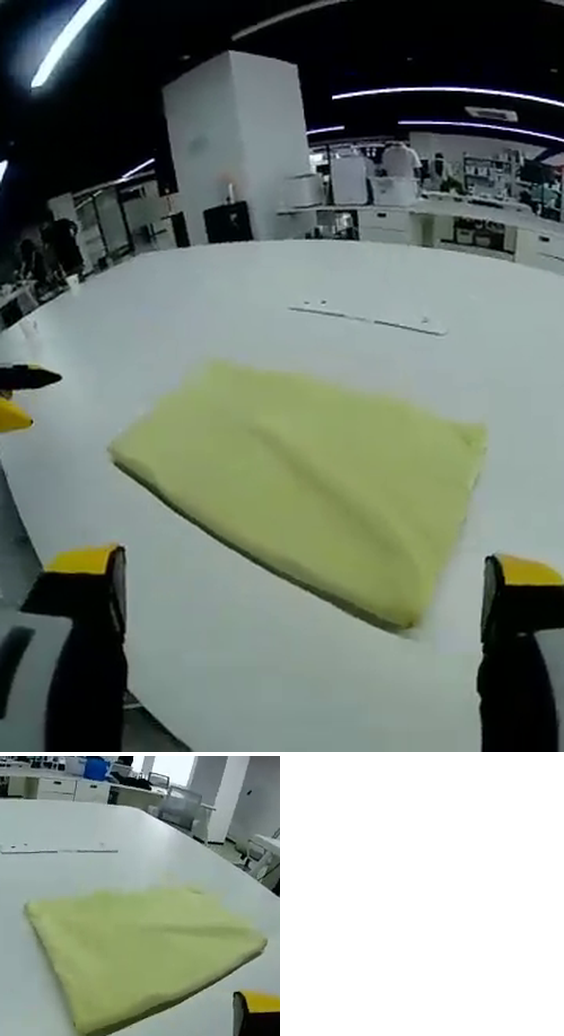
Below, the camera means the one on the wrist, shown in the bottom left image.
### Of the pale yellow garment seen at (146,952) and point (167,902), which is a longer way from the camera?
Point (167,902)

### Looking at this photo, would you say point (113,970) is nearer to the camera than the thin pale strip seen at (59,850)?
Yes

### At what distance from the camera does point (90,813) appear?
90.9 cm

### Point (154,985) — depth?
26.6 cm

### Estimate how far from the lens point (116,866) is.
52.7 cm

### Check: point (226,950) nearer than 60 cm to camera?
Yes

